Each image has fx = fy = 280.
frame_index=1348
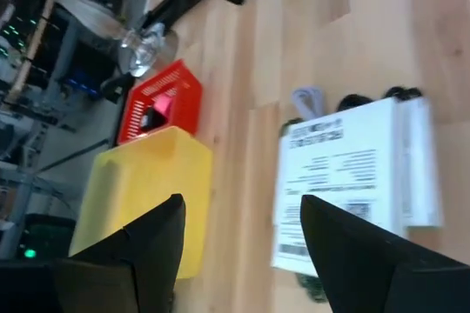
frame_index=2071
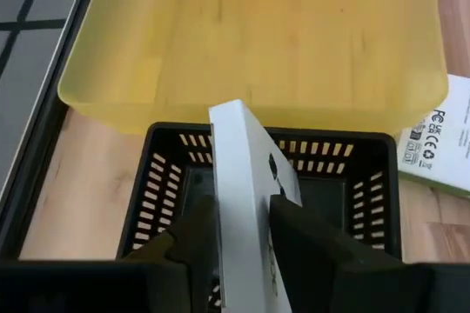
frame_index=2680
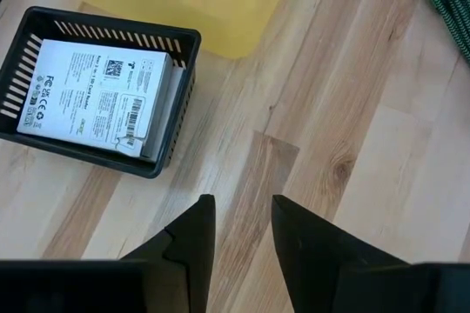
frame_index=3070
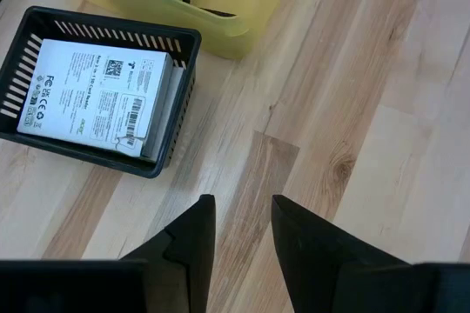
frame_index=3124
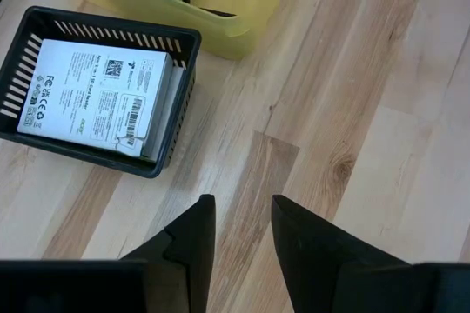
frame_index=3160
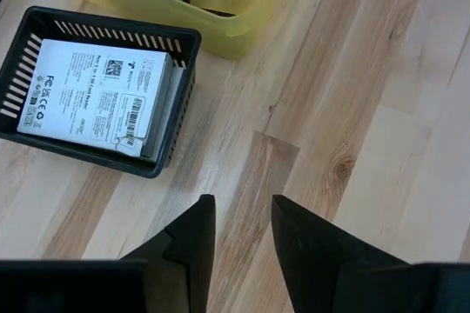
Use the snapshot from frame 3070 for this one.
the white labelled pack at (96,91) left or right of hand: left
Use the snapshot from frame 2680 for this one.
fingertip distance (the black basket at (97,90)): 174 mm
